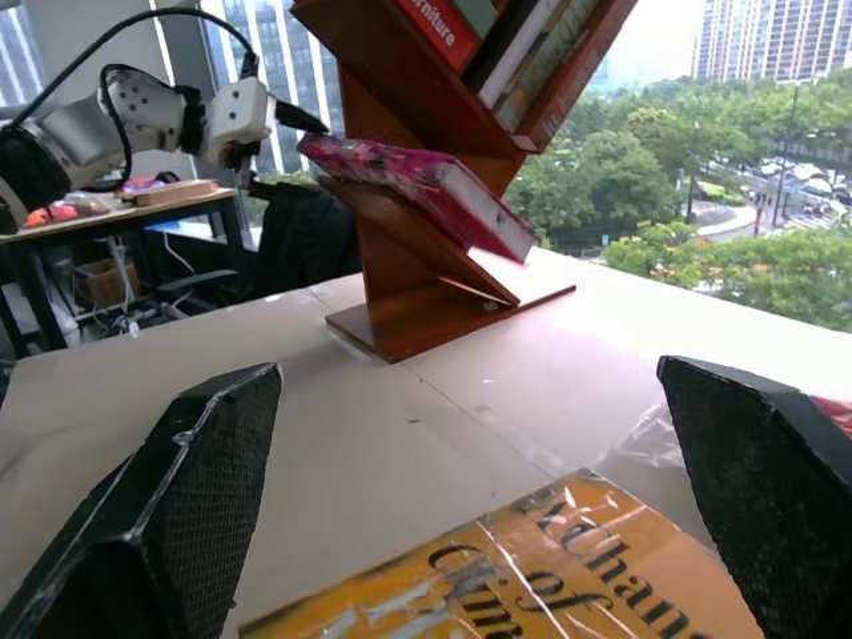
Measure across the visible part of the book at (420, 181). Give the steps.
Real size ≈ 18.5 cm
Edges: (346, 139), (531, 244)
Size in pixels = √((531 - 346)² + (244 - 139)²) = 213 px
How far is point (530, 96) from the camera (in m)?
0.507
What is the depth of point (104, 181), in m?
0.527
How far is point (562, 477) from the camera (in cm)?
32.2
